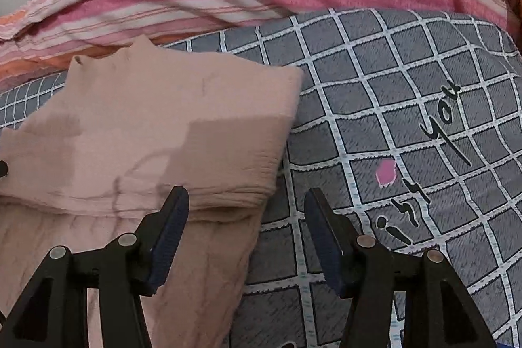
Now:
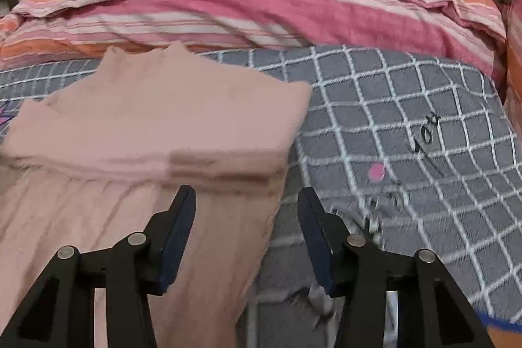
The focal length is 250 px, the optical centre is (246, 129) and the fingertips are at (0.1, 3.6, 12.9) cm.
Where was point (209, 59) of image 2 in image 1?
[176, 50]
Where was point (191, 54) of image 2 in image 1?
[157, 47]
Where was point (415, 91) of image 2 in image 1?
[425, 56]
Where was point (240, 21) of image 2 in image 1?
[205, 0]
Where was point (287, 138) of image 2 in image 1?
[274, 138]
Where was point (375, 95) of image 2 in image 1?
[377, 66]
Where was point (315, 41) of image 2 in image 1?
[296, 9]
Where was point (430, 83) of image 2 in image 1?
[443, 45]
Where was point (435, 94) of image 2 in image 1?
[450, 58]
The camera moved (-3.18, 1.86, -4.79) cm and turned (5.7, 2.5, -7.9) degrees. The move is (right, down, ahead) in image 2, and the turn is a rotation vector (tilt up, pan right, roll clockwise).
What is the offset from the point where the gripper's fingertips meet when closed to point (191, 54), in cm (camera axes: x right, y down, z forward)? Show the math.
Match in image 1: (157, 47)
Lens distortion: too large to triangulate
Depth ≈ 33.0 cm
Right of the camera ≈ -7.7 cm
Down from the camera ≈ -10.4 cm
Offset = (right, down, depth) - fingertips = (-7.7, -10.4, 33.0) - (0.1, 3.6, 12.9) = (-7.8, -14.0, 20.1) cm
Is that point where the fingertips would close? no
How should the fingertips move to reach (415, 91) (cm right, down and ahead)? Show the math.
Match in image 1: (425, 56)
Lens distortion: too large to triangulate
Depth ≈ 24.5 cm
Right of the camera ≈ 20.0 cm
Down from the camera ≈ -4.5 cm
Offset = (right, down, depth) - fingertips = (20.0, -4.5, 24.5) - (0.1, 3.6, 12.9) = (19.9, -8.1, 11.6) cm
Is that point where the fingertips would close? no
